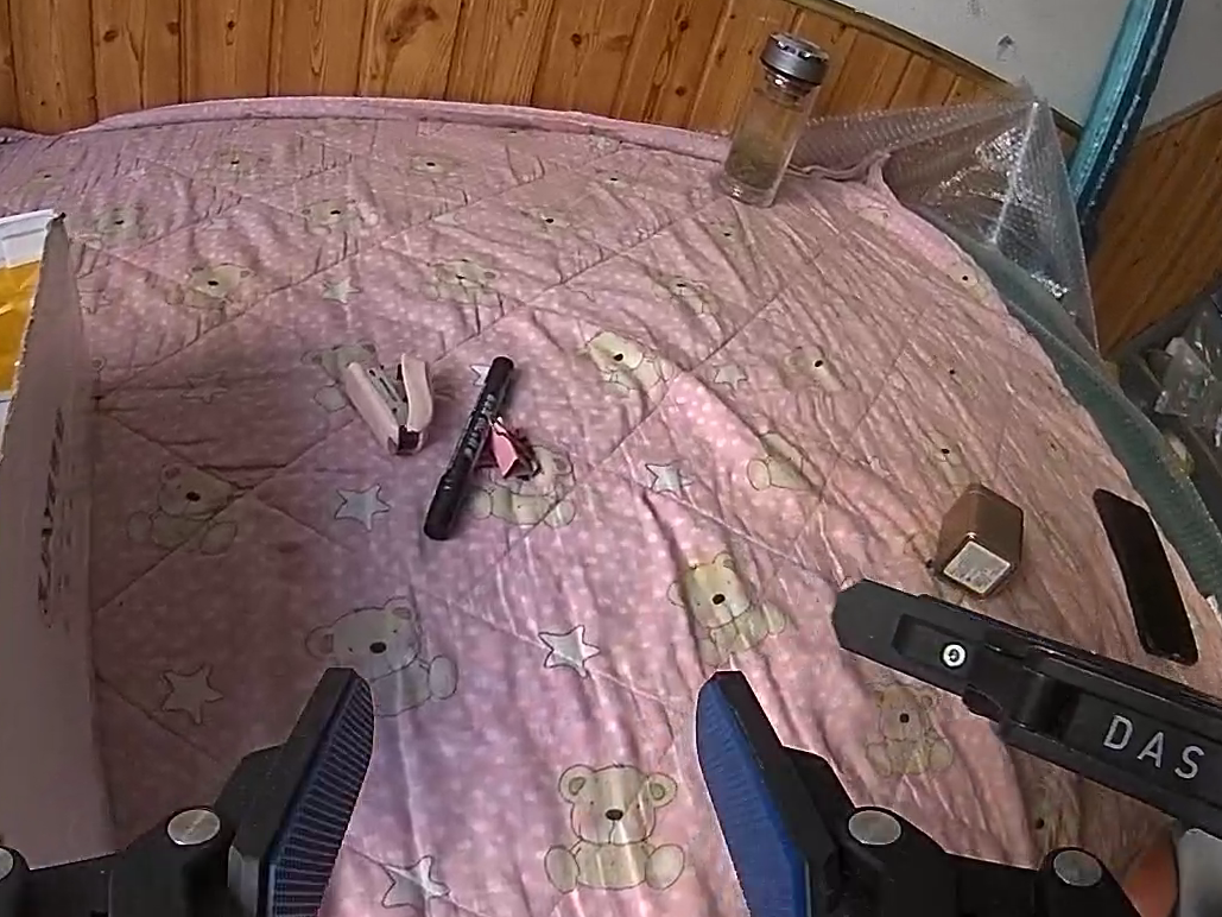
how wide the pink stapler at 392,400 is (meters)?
Roughly 0.042 m.

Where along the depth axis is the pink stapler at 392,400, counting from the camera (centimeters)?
Roughly 39.3 cm.

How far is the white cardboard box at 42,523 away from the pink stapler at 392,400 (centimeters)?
Roughly 20.7 cm.

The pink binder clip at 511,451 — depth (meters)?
Roughly 0.390 m.

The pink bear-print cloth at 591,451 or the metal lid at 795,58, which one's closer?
The pink bear-print cloth.

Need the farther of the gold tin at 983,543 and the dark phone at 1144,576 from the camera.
The dark phone.

